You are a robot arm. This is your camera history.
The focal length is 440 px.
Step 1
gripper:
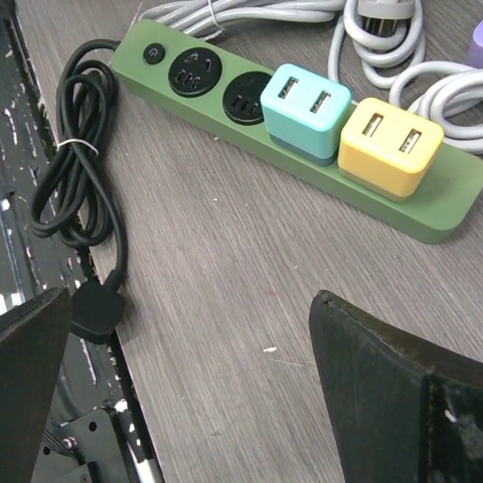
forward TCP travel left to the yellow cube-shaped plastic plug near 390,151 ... 3 in.
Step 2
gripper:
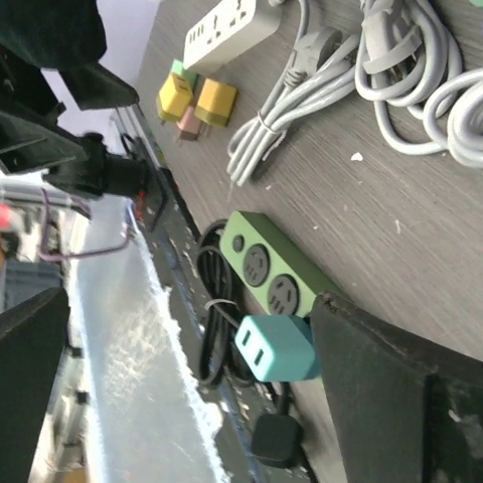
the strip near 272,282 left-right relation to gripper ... Right.
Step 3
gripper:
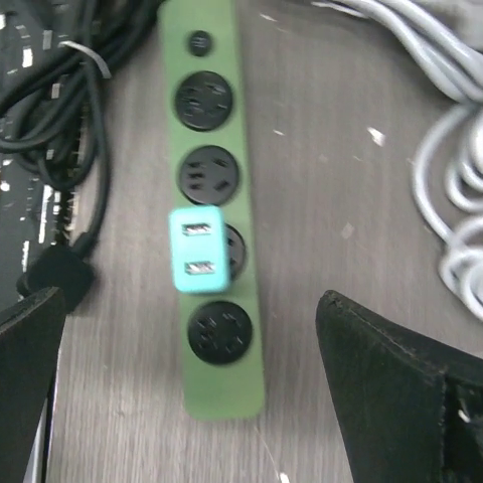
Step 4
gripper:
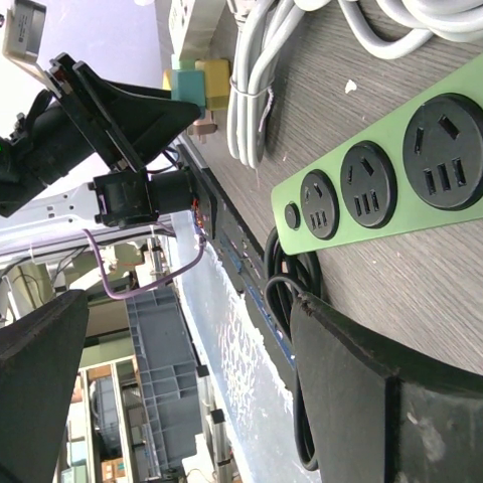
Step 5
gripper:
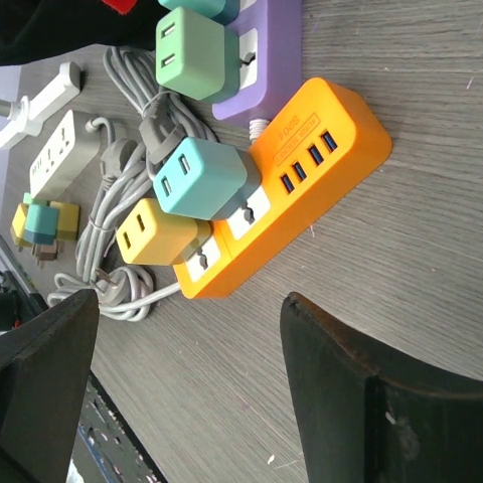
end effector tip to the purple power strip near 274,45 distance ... 7 in.
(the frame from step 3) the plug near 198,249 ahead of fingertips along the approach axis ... 2 in.
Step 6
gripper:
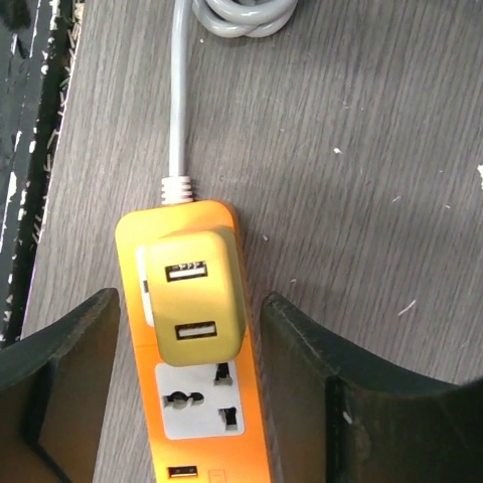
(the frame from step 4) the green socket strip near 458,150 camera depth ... 5 in.
